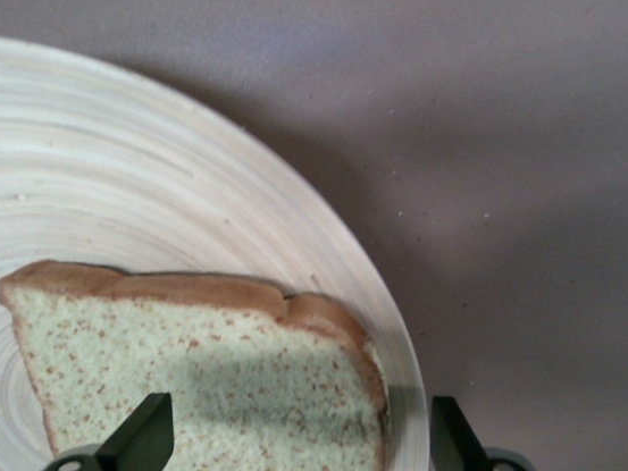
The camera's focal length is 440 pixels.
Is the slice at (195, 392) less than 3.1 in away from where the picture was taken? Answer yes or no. no
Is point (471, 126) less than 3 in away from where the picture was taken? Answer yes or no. no
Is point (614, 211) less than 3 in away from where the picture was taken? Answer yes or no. no
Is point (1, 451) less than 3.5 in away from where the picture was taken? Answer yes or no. no
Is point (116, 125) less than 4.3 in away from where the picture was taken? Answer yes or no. no
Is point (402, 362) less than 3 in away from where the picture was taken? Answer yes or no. no
